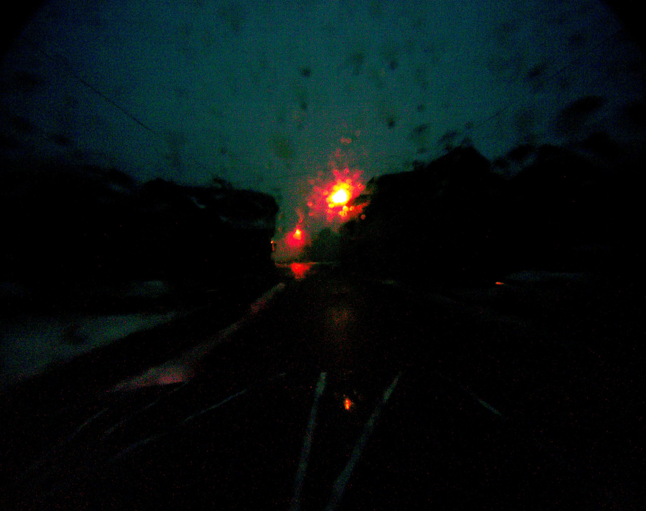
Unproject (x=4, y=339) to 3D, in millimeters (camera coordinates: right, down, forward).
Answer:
(-5675, 1453, 4028)

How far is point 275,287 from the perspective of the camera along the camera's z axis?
13.0 m

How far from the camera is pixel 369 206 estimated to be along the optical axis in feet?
90.8

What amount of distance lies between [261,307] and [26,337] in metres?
4.52

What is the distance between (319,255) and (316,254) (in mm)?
1135

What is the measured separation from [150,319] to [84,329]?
3.73 ft

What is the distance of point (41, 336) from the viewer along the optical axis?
14.5ft

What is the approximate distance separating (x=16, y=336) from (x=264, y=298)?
19.6ft

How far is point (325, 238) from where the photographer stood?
71.0 meters

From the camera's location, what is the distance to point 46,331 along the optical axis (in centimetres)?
462

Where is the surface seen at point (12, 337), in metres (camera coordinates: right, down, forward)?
(-5.92, 1.50, 4.31)

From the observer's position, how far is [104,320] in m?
5.38

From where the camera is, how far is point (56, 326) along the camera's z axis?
194 inches

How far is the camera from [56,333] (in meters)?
4.60

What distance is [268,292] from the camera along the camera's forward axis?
10517 millimetres

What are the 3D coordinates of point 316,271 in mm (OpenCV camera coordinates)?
(-921, 1535, 26888)

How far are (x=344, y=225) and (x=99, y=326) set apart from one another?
28.8 meters
